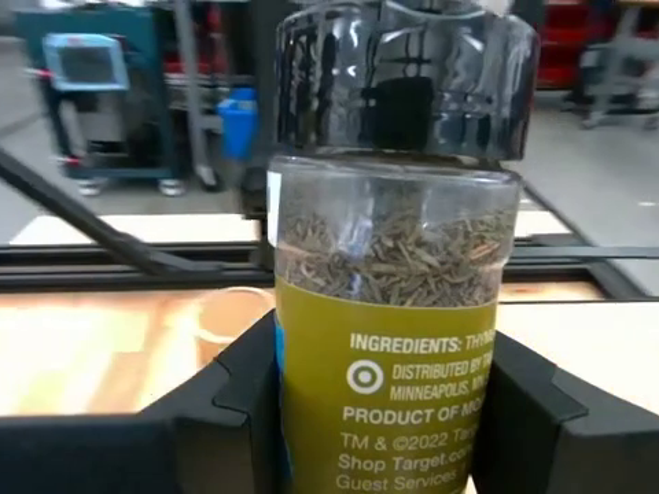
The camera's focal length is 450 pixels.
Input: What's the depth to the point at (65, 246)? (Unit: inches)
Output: 21 inches.
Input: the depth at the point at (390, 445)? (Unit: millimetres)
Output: 69 millimetres.
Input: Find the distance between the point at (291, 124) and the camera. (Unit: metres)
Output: 0.07 metres.
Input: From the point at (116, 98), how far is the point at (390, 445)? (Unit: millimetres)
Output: 2537 millimetres.
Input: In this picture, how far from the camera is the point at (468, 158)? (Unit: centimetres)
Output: 7 centimetres.
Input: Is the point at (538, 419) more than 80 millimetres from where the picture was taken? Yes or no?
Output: No.
